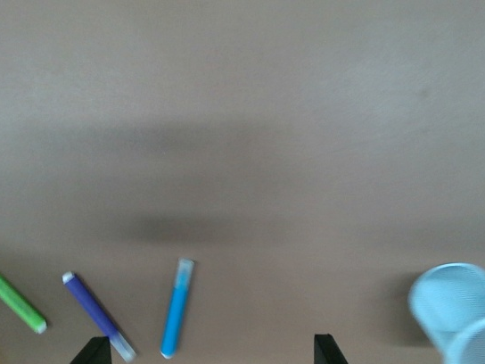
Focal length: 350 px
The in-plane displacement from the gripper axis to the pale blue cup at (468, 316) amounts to 20.7 cm right and 3.9 cm down.
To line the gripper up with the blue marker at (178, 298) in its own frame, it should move 5.4 cm left and 6.4 cm down.
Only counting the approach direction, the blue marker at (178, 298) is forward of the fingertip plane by 23.4 cm.
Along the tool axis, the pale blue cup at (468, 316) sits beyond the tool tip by 11.8 cm.
